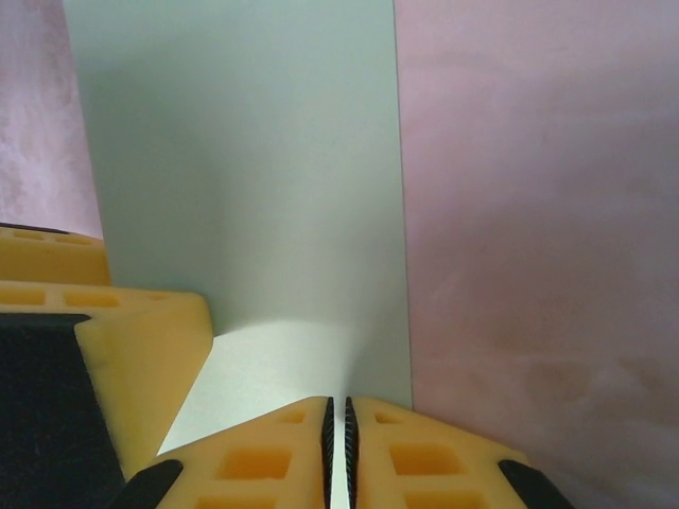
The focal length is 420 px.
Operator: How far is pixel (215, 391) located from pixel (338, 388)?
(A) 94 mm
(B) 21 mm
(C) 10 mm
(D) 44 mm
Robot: D
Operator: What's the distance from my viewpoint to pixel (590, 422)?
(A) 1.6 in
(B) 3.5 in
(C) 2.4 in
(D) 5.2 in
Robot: C
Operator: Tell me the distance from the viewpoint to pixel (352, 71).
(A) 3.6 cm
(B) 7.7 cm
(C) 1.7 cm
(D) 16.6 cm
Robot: B
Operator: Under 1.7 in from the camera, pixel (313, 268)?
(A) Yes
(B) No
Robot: B
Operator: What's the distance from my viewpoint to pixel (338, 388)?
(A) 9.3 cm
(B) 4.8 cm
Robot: A
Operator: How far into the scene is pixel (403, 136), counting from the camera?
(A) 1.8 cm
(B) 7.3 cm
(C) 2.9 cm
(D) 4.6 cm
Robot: B
